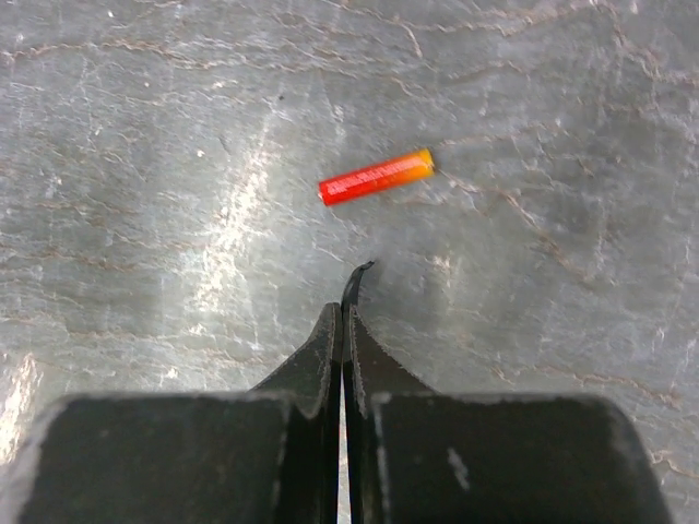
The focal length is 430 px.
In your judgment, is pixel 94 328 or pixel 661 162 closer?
pixel 661 162

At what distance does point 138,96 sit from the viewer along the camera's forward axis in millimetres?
169

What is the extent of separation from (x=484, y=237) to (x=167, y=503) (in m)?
0.153

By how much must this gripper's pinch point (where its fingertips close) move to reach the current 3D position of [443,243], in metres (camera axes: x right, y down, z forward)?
(0.040, -0.025, 0.017)

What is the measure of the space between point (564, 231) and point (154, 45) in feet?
0.570

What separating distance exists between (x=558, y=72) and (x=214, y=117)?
130 mm

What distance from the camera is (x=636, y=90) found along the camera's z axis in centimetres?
15.1

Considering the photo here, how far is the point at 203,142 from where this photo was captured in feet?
0.555

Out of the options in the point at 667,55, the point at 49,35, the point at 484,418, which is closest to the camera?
the point at 484,418

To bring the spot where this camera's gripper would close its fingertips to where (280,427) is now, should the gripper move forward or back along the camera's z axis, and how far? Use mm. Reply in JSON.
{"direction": "back", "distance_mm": 115}

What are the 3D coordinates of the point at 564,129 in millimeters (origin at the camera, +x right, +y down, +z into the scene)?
(79, -49, 155)

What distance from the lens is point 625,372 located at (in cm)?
16.8

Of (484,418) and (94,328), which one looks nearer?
(484,418)

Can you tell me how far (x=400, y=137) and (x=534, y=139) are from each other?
0.049 meters

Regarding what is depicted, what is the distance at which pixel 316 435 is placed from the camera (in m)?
0.044

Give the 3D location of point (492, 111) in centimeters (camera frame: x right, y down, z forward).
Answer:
(5.3, -5.6, 15.7)

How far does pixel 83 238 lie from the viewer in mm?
181

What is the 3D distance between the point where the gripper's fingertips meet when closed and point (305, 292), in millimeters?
31

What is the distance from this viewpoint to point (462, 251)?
0.167 m

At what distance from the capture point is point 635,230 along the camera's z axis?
15.9cm

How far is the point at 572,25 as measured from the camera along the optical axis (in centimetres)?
14.9

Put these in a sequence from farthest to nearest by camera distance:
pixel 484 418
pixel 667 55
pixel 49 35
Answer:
pixel 49 35 → pixel 667 55 → pixel 484 418

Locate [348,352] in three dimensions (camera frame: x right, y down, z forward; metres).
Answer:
(0.000, 0.021, 0.102)

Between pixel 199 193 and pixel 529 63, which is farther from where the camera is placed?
pixel 199 193

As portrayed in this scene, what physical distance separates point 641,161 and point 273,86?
14.0cm

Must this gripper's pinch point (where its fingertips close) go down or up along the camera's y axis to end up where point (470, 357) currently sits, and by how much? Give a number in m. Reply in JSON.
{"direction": "down", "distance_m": 0.020}
